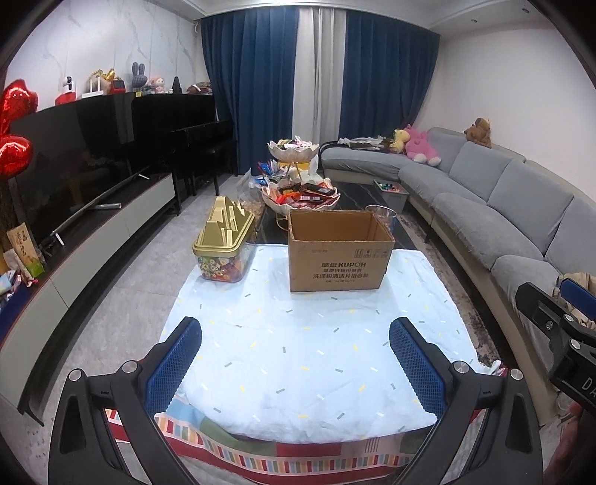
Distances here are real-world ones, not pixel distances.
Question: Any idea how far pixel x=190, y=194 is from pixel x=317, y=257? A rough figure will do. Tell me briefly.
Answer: Around 2.15 m, point to point.

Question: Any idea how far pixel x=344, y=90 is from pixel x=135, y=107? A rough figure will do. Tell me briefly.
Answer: Around 2.25 m, point to point.

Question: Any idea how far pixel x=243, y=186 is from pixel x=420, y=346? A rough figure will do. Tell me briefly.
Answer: Around 0.79 m, point to point.

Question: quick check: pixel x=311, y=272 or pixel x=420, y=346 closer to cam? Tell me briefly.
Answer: Looks like pixel x=420, y=346.

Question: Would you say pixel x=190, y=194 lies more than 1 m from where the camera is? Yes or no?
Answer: yes

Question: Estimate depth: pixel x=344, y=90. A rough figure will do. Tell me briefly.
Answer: Somewhere near 2.21 m.

